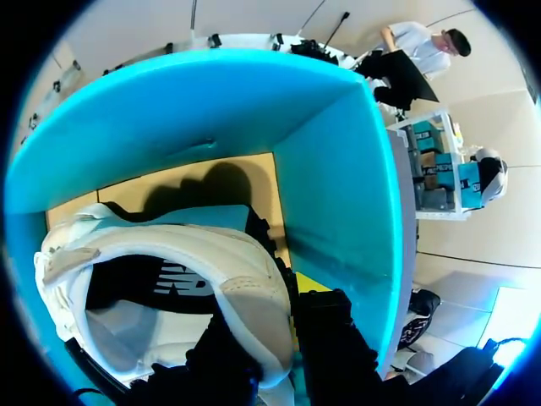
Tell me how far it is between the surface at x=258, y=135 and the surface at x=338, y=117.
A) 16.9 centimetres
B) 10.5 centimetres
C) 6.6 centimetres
C
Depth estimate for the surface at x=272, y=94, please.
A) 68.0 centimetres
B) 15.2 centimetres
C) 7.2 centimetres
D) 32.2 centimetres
C
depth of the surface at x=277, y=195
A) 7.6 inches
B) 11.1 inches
A
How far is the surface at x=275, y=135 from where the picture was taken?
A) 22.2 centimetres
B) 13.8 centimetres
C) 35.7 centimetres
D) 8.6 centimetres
B
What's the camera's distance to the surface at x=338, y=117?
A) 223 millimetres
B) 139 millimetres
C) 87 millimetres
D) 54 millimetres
C
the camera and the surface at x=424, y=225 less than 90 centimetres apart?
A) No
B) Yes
A
